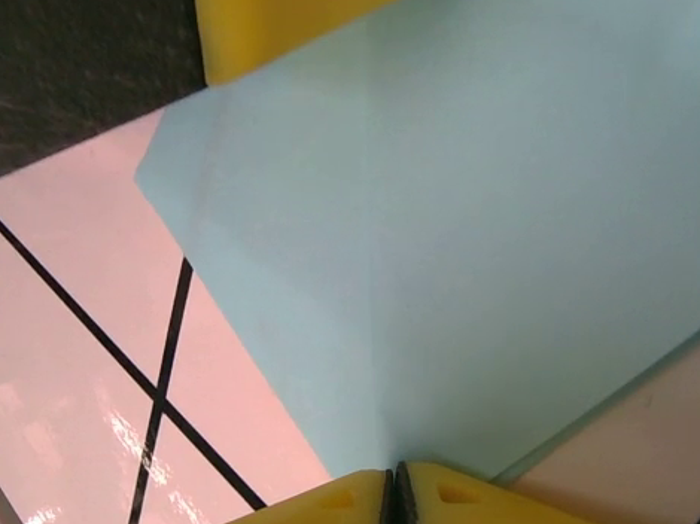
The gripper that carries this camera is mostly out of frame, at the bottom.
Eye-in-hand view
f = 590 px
Vertically, in the gripper's view, how far is the paper seen at (457, 216) from the jaws' center line, in millimetres? Roughly is fine. 44 mm up.
find the forward offset of the paper seen at (457, 216) from the fingertips along the tool axis
In millimetres, please. Roughly is fine. 10 mm.
left/right distance from the fingertips to the paper seen at (457, 216)
In millimetres, please. Roughly is fine. 8 mm to the right.
